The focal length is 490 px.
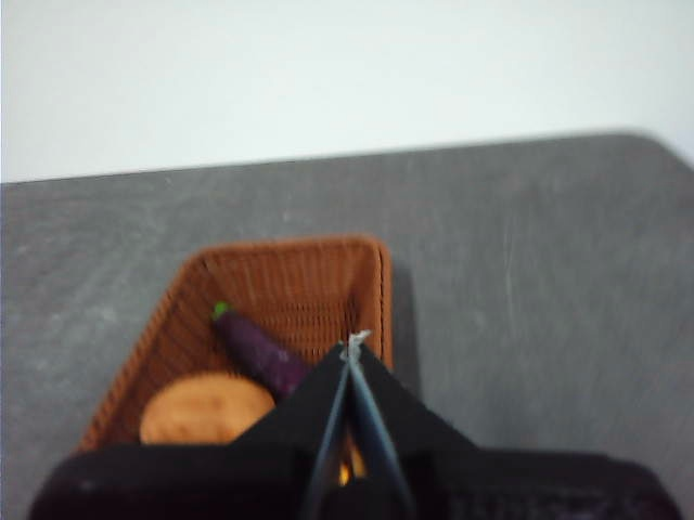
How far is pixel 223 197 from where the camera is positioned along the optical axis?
27.46 inches

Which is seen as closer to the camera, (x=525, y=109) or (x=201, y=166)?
(x=525, y=109)

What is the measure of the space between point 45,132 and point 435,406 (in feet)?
2.391

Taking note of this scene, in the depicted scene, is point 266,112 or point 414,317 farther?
point 266,112

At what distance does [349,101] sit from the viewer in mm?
725

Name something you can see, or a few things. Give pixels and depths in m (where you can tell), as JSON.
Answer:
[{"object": "purple eggplant", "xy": [258, 349], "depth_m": 0.370}, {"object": "potato", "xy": [207, 407], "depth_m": 0.310}, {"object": "corn", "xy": [345, 472]}, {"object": "basket", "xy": [294, 276], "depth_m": 0.474}]

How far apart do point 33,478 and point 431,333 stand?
330 mm

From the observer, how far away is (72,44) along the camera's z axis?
0.679m

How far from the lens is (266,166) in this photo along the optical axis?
772 mm

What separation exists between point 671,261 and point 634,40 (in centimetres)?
35.4

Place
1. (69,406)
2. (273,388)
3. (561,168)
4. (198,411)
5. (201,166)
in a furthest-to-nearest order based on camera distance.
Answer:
1. (201,166)
2. (561,168)
3. (69,406)
4. (273,388)
5. (198,411)

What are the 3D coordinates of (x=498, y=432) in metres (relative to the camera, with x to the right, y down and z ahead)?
(0.103, 0.126, 0.355)

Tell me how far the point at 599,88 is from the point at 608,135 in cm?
7.6

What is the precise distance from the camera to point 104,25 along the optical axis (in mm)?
664

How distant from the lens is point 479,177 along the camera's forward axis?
67.0 centimetres

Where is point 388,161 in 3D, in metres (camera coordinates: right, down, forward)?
(0.050, -0.147, 0.740)

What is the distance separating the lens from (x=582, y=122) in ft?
2.425

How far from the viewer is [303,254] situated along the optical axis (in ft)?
1.518
